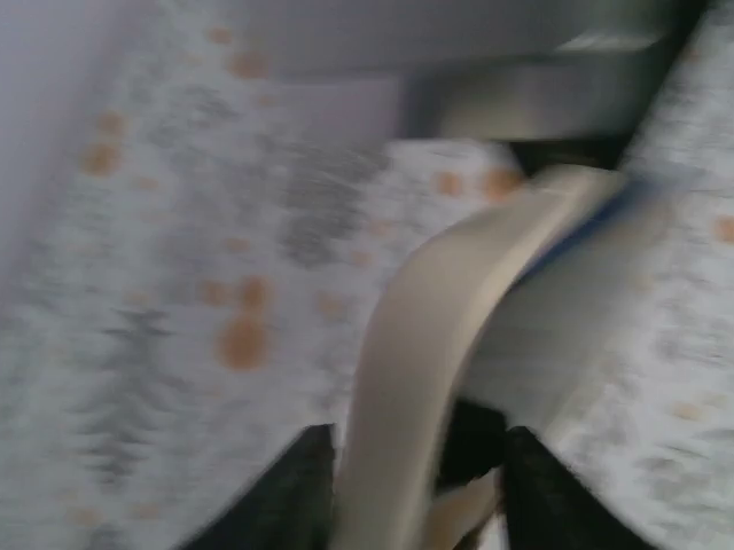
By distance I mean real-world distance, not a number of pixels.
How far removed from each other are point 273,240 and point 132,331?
0.500 feet

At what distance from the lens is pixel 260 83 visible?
48.4cm

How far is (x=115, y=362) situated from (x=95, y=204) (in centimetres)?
16.4

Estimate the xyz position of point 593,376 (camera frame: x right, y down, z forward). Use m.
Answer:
(0.155, 0.069, 0.327)

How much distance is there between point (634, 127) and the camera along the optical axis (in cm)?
10.6

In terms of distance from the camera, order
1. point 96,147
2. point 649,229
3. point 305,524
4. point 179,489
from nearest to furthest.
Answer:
point 305,524
point 649,229
point 179,489
point 96,147

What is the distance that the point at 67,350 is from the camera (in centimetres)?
47.6

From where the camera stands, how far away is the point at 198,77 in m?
0.513

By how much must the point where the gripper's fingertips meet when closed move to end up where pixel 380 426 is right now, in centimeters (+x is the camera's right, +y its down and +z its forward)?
(-0.7, -0.8, -1.0)

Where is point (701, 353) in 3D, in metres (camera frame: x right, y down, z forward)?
(0.220, 0.052, 0.307)

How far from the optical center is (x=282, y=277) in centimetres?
42.3

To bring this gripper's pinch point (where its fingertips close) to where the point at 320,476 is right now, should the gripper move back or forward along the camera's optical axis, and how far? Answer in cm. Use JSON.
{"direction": "back", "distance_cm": 2.1}

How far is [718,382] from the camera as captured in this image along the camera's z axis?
30.0cm

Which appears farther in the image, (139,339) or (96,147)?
(96,147)

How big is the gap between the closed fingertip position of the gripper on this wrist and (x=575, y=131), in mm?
76

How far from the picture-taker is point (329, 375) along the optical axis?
38.7cm

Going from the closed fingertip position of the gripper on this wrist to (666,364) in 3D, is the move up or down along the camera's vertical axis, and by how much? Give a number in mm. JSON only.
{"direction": "down", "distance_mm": 26}

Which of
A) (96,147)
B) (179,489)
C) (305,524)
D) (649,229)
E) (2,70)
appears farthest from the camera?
(96,147)

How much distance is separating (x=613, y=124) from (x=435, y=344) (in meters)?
0.066

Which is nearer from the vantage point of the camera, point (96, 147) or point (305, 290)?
point (305, 290)

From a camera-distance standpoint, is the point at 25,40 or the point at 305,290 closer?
the point at 305,290

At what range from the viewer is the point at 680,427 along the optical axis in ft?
0.988

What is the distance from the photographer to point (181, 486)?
15.89 inches

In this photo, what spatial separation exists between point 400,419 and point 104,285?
1.540ft

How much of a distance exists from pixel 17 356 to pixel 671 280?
0.568 meters

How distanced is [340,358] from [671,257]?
0.252 m

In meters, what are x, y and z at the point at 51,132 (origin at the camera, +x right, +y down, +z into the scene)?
(-0.314, -0.143, 0.519)
